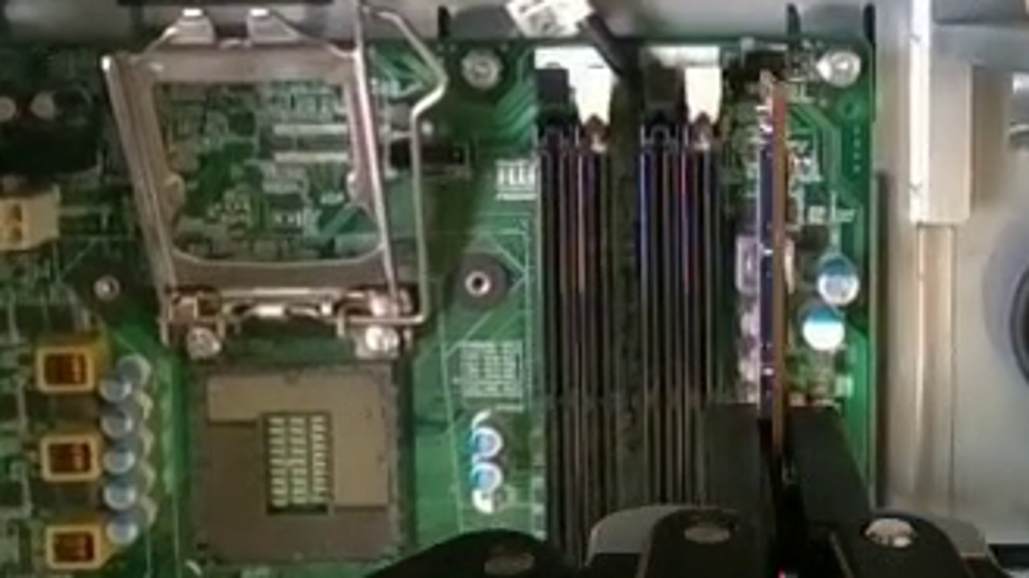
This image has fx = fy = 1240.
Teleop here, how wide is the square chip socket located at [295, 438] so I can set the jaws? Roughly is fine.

roughly 40 millimeters

